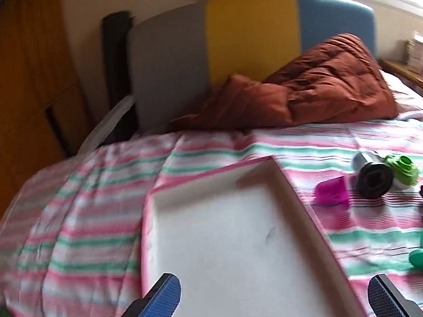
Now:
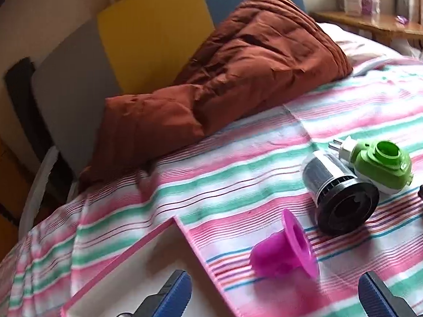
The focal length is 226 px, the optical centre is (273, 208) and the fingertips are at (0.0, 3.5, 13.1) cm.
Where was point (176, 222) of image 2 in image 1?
[274, 158]
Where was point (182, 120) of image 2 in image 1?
[280, 109]
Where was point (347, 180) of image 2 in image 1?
[378, 163]
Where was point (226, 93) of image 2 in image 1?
[312, 103]
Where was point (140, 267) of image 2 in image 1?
[232, 180]
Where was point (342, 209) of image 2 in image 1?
[371, 181]
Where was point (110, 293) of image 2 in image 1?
[198, 193]
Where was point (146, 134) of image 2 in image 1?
[254, 108]
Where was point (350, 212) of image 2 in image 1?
[375, 185]
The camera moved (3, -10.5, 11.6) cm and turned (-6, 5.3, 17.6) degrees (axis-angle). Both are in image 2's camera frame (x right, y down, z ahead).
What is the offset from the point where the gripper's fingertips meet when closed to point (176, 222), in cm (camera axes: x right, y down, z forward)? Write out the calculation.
Same point in image 1: (274, 158)
Lens distortion: small
Without the rotation = (274, 158) rotated by (6, -5.3, -17.6) degrees = (234, 138)
Shift in y = 138 − 222 = -84 px
Pixels from centre = 138 − 208 = -70 px
Depth = (focal length × move down − pixels from centre × move ahead) ÷ shift = (226 × (-10.5) − (-70) × 11.6) ÷ (-84) = (-2373 − (-812)) ÷ (-84) = -1561 ÷ (-84) = 18.6 cm
Right of the camera ≈ -8.5 cm
Down from the camera ≈ 1.2 cm
Offset = (right, down, depth) − fingertips = (-8.5, 1.2, 18.6) − (0.0, 3.5, 13.1) = (-8.5, -2.3, 5.5) cm
Between the fingers? no
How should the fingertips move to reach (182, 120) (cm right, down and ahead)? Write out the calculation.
Same point in image 1: (280, 109)
Lens distortion: too large to triangulate
Depth ≈ 25.9 cm
Right of the camera ≈ -11.7 cm
Down from the camera ≈ -11.4 cm
Offset = (right, down, depth) − fingertips = (-11.7, -11.4, 25.9) − (0.0, 3.5, 13.1) = (-11.7, -14.9, 12.8) cm
Between the fingers? no
